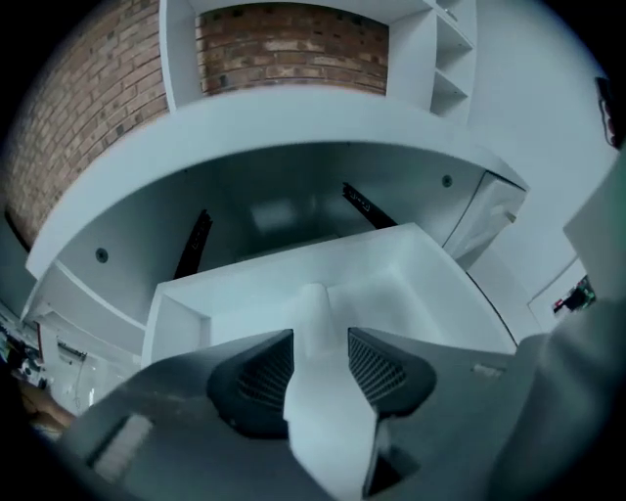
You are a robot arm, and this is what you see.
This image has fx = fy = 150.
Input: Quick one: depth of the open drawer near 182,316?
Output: about 4.9 inches
